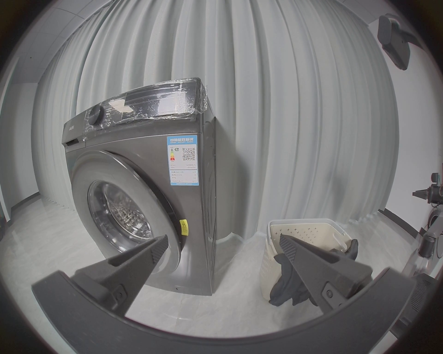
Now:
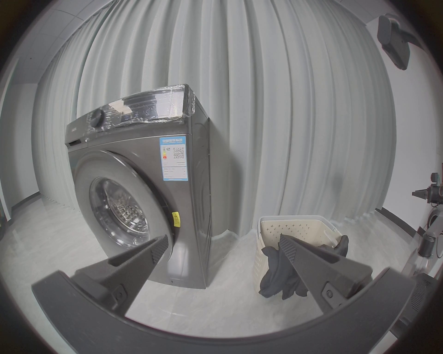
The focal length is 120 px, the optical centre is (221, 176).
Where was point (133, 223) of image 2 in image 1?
[135, 229]
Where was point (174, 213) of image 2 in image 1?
[181, 221]
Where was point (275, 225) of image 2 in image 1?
[284, 229]
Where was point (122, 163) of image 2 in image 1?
[123, 165]
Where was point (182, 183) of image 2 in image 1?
[192, 188]
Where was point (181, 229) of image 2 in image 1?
[188, 237]
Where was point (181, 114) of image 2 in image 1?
[192, 110]
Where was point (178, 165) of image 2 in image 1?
[188, 167]
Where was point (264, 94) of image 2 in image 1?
[271, 94]
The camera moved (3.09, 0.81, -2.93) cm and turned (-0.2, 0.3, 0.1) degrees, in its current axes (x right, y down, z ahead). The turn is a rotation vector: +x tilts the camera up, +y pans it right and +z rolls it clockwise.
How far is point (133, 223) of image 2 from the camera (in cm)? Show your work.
In image 1: (135, 229)
Lens distortion: too large to triangulate
Estimated depth ≈ 44.5 cm
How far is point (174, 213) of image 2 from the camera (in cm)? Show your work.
In image 1: (181, 221)
Lens distortion: small
With the camera's turn undone = (181, 221) rotated by (0.2, -0.3, -0.1) degrees = (180, 221)
Shift in y = 221 - 213 = 8 px, too small to triangulate
Estimated depth ≈ 32.4 cm
